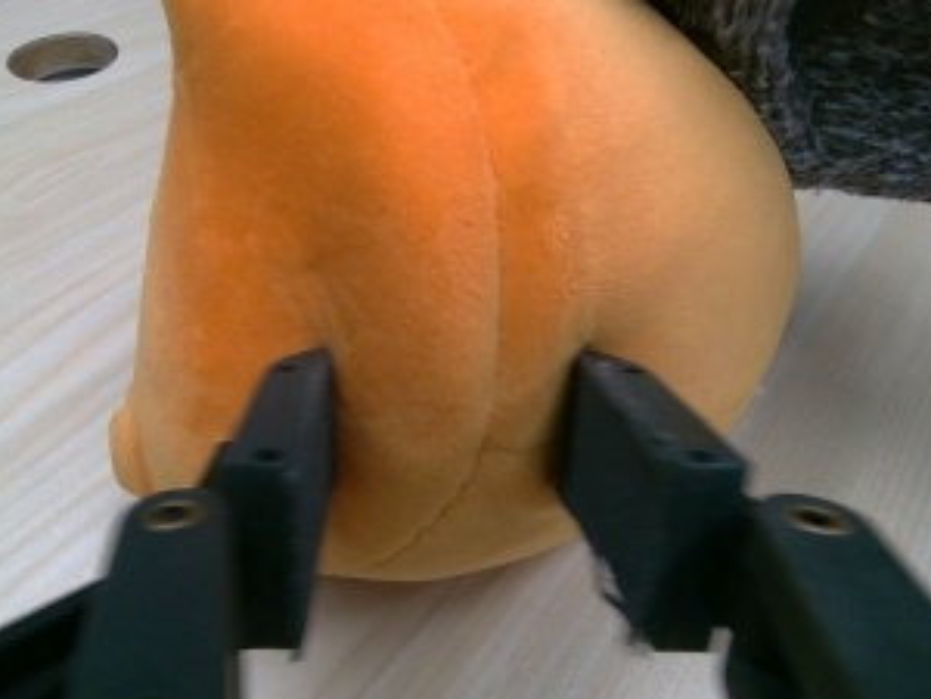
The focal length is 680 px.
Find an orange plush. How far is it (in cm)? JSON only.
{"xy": [473, 194], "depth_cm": 10.4}
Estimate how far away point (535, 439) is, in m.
0.100
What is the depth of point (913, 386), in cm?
20.0
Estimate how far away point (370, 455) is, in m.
0.098
